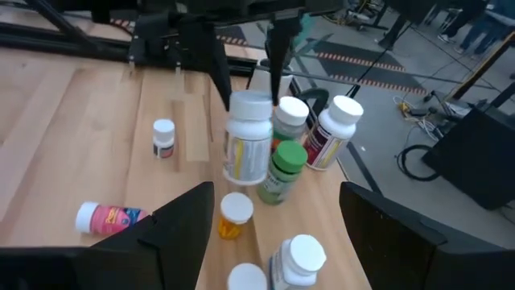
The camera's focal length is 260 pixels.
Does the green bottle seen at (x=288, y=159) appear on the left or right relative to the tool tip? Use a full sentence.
With respect to the fingers, the green bottle seen at (x=288, y=159) is located on the right.

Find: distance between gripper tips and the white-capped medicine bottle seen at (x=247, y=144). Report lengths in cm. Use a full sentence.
Right now, the white-capped medicine bottle seen at (x=247, y=144) is 15.4 centimeters from the gripper tips.

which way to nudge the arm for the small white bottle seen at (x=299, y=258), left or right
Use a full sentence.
To bring the tool in line with the small white bottle seen at (x=299, y=258), nudge it right.

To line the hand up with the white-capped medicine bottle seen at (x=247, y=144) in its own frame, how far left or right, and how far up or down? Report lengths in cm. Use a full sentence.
To center the white-capped medicine bottle seen at (x=247, y=144) on the tool axis, the gripper moves 1.9 centimeters left and 3.4 centimeters down.

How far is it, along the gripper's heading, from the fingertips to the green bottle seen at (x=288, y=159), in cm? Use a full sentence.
Only counting the approach direction, the green bottle seen at (x=288, y=159) is forward of the fingertip plane by 21.7 centimeters.

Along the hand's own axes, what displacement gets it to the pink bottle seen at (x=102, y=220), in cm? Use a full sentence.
The fingertips will meet the pink bottle seen at (x=102, y=220) after a gripper-frame move of 20.5 centimeters left, 14.6 centimeters down and 17.7 centimeters forward.

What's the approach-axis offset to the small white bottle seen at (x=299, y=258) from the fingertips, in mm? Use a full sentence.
Counting only the direction the gripper points, the small white bottle seen at (x=299, y=258) is ahead of the jaw tips by 113 millimeters.

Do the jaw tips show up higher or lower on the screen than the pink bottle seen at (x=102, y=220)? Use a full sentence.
In the picture, the jaw tips appear higher than the pink bottle seen at (x=102, y=220).

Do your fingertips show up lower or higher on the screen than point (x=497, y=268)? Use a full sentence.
In the photo, the fingertips appear higher than point (x=497, y=268).

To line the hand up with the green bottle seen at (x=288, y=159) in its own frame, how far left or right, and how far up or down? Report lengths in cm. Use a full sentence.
In the tool frame, pointing the fingers straight at the green bottle seen at (x=288, y=159) calls for a shift of 3.1 centimeters right and 8.0 centimeters down.

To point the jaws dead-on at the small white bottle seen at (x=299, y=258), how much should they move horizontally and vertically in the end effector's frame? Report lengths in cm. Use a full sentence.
To line the gripper up with the small white bottle seen at (x=299, y=258) in its own frame, it should move 3.4 centimeters right and 14.4 centimeters down.

